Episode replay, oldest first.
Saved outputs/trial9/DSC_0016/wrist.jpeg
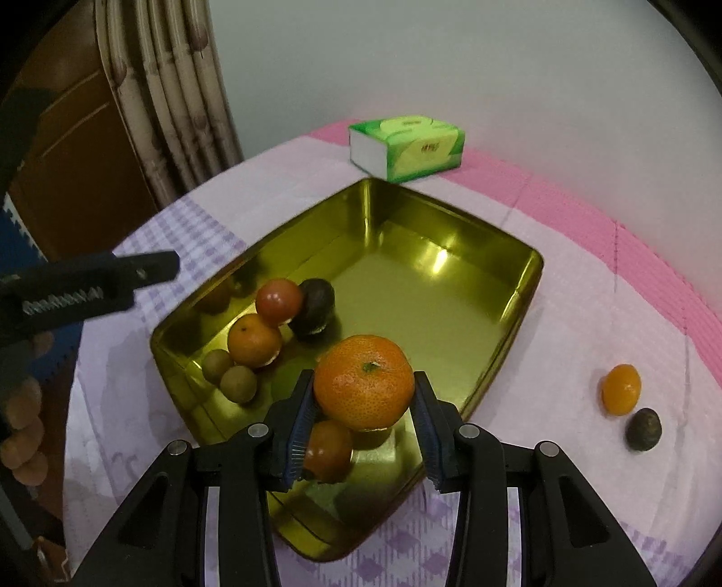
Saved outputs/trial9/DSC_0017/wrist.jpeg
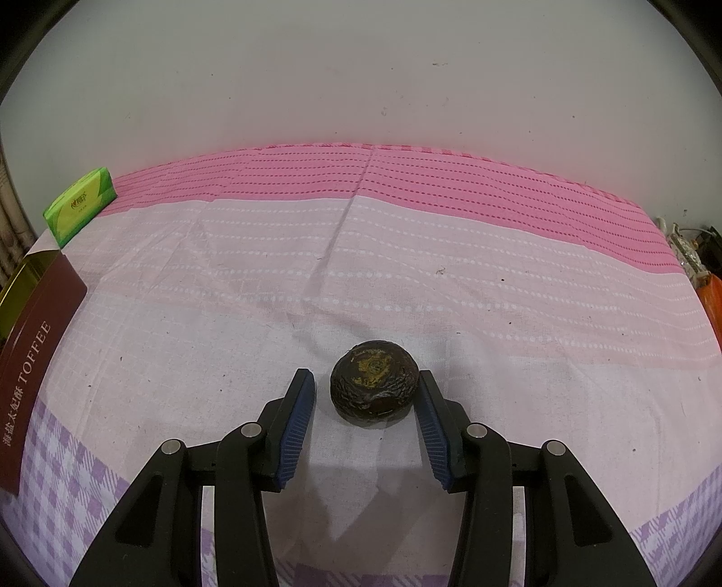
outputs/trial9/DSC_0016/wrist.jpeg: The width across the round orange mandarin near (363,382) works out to 39 millimetres.
